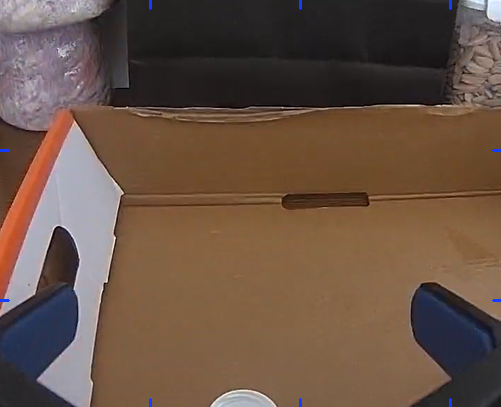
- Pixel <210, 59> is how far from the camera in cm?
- 39 cm.
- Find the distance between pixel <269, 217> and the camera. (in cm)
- 33 cm.
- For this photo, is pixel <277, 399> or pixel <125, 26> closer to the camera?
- Pixel <277, 399>.
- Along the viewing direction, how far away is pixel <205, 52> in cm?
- 39 cm.
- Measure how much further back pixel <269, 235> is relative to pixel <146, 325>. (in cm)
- 6 cm.
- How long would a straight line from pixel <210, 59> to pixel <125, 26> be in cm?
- 8 cm.
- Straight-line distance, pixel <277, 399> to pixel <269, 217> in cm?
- 13 cm.
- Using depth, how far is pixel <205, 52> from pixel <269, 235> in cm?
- 16 cm.
